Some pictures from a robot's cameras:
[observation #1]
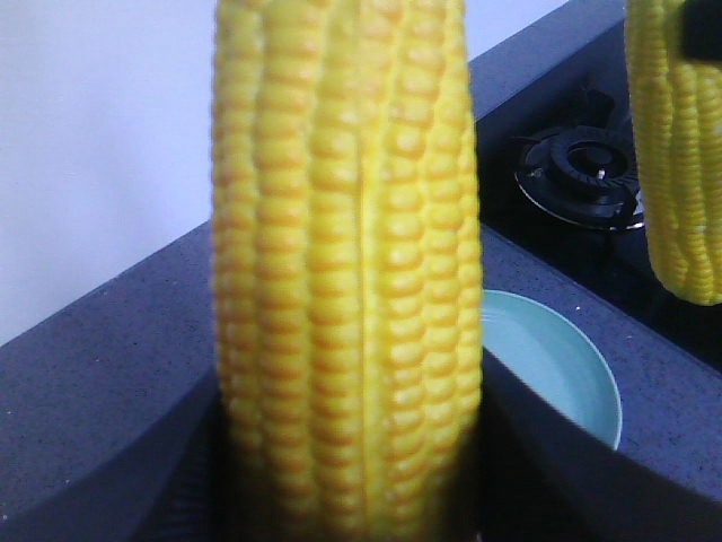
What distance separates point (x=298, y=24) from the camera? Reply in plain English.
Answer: 8.1 centimetres from the camera.
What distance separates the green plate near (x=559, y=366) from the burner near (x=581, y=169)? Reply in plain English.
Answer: It's about 23.9 centimetres.
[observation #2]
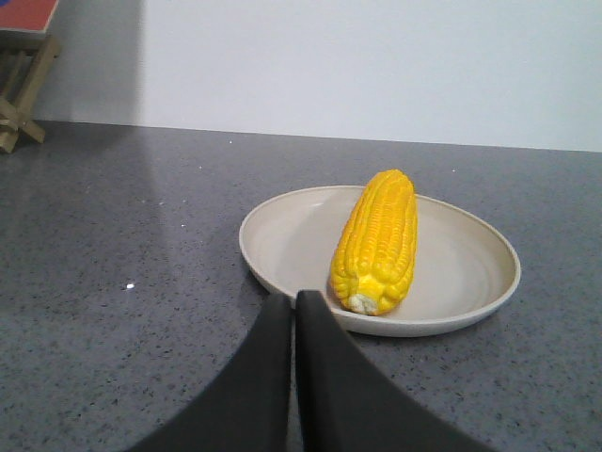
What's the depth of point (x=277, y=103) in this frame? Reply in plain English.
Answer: Depth: 67.1 centimetres.
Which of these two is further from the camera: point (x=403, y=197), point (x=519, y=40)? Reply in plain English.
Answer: Point (x=519, y=40) is more distant.
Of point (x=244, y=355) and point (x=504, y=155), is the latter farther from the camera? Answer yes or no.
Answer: Yes
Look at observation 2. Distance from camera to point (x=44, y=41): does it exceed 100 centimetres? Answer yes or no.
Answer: No
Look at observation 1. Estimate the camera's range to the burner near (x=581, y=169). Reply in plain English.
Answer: It's about 59.3 centimetres away.
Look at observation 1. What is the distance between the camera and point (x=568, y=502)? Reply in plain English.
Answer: Around 6.7 centimetres.
